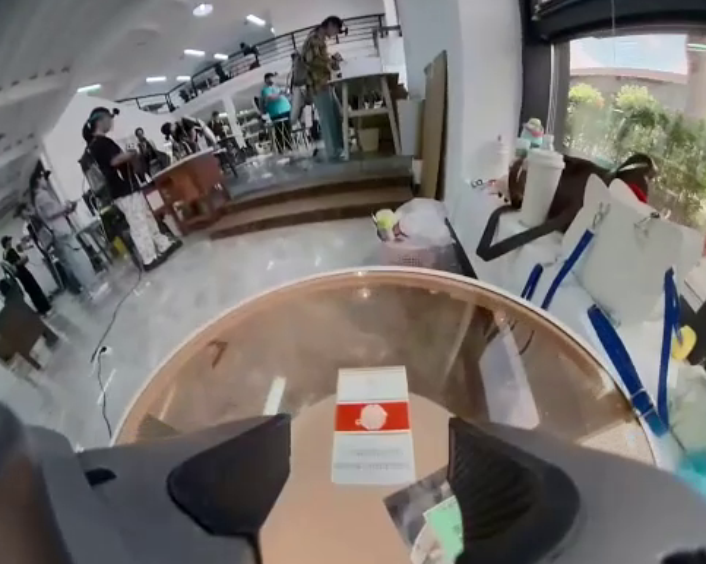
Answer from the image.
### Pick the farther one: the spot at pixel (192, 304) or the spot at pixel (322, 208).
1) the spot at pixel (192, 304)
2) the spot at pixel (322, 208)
2)

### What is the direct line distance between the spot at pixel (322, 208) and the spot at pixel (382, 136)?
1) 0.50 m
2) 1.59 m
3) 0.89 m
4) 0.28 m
2)

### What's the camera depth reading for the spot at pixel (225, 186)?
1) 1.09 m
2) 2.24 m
2)

